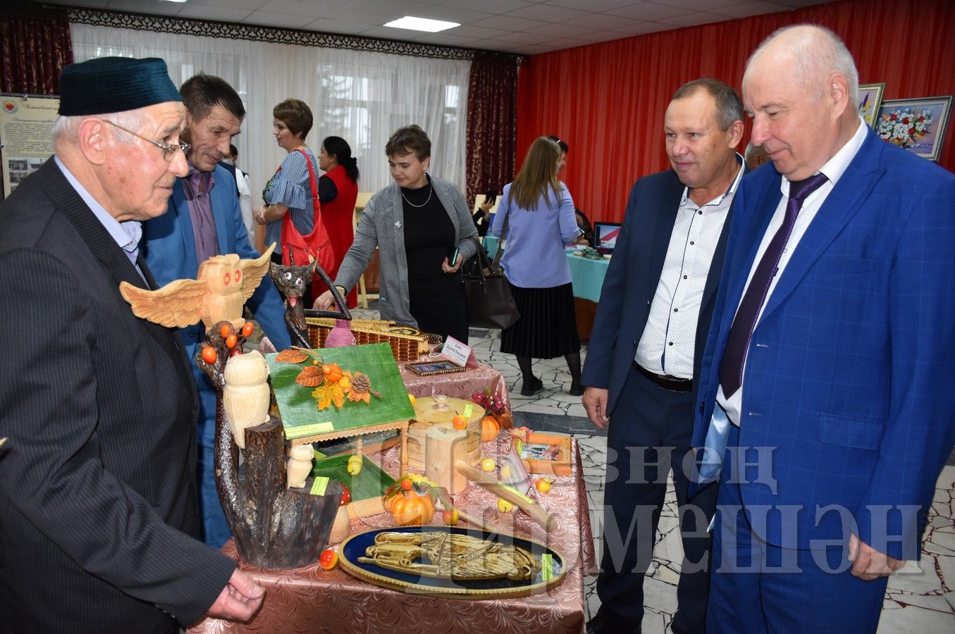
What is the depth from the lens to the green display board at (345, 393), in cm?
156.8
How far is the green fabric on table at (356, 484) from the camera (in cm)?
169.8
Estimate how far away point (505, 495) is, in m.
1.575
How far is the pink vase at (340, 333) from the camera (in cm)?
222.9
